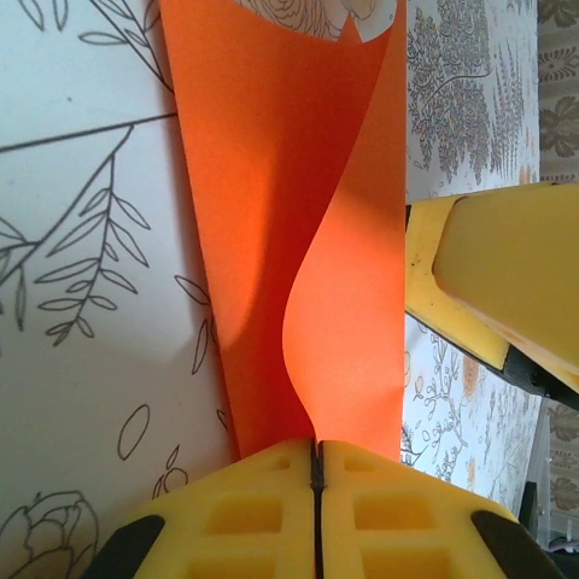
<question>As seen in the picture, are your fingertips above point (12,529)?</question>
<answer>Yes.</answer>
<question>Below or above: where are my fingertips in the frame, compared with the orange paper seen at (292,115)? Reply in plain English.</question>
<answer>In the frame, the fingertips are below the orange paper seen at (292,115).</answer>
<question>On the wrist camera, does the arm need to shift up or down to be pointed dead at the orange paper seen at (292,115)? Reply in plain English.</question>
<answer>Looks like up.</answer>
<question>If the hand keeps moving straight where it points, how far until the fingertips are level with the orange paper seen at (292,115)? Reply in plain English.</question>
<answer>Around 34 mm to go.</answer>
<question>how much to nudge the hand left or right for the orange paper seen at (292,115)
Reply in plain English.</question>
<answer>5 mm to the left, more or less.</answer>
